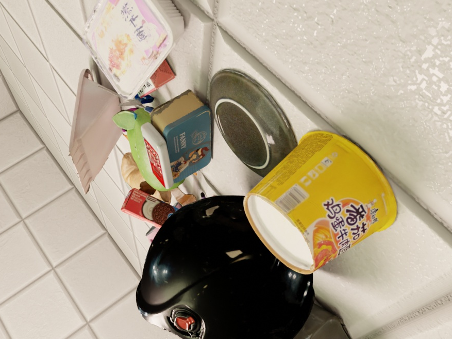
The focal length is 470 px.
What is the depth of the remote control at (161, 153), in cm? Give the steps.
Edge pixels: (149, 122), (168, 189)
True span across the view ≈ 11.4 cm
Span in the image = √((168 − 149)² + (189 − 122)²) = 70 px
Distance = focal length × true span / span in the image = 470 × 11.4 / 70 = 76.5 cm
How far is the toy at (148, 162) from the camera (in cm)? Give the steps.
Edge pixels: (119, 111), (169, 203)
True span across the view ≈ 21.4 cm
Span in the image = √((169 − 119)² + (203 − 111)²) = 105 px
Distance = focal length × true span / span in the image = 470 × 21.4 / 105 = 95.8 cm
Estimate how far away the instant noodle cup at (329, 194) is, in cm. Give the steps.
Edge pixels: (264, 245), (375, 162)
True span across the view ≈ 15.6 cm
Span in the image = √((375 − 264)² + (245 − 162)²) = 139 px
Distance = focal length × true span / span in the image = 470 × 15.6 / 139 = 52.7 cm
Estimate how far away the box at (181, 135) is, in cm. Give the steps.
Edge pixels: (174, 97), (200, 169)
True span across the view ≈ 12.7 cm
Span in the image = √((200 − 174)² + (169 − 97)²) = 77 px
Distance = focal length × true span / span in the image = 470 × 12.7 / 77 = 77.5 cm
